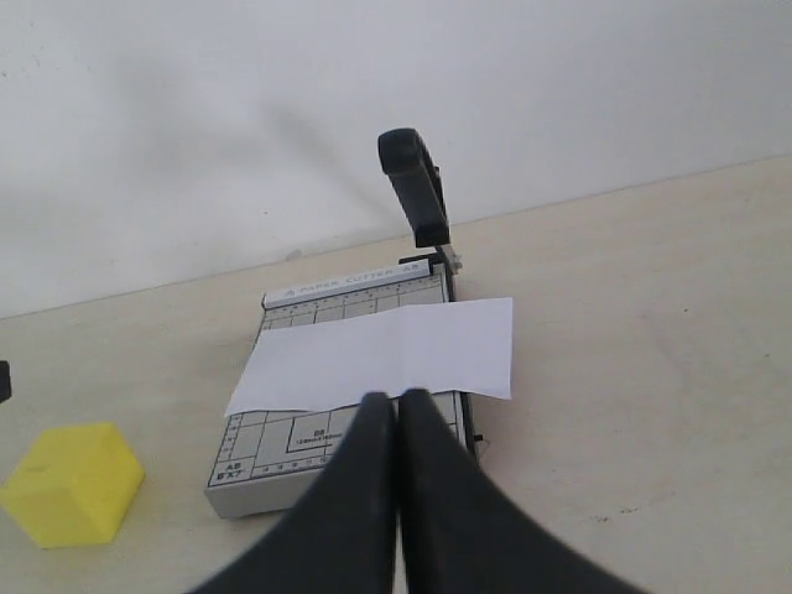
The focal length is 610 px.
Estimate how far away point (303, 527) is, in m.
0.07
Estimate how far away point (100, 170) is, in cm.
67.2
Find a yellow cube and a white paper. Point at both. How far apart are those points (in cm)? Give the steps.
Yellow cube: pixel (69, 491), depth ≈ 40.9 cm
White paper: pixel (441, 347), depth ≈ 46.3 cm
Gap across the image ≈ 26.6 cm
Depth gap = 46.3 - 40.9 = 5.4 cm
Total distance = √(gap across the image² + depth gap²) = √(26.6² + 5.4²) = 27.1 cm
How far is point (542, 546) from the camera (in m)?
0.07
